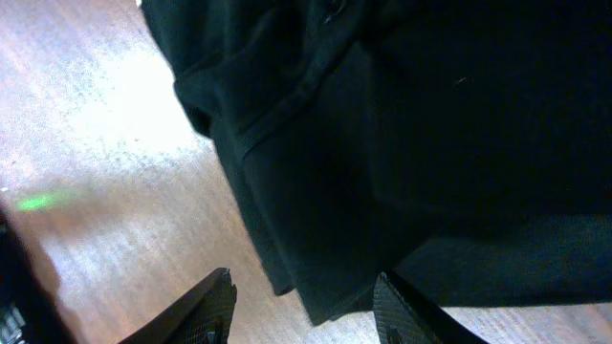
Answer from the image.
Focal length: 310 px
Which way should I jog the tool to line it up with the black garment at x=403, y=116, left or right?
right
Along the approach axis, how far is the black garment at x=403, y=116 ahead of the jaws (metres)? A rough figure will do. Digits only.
0.01
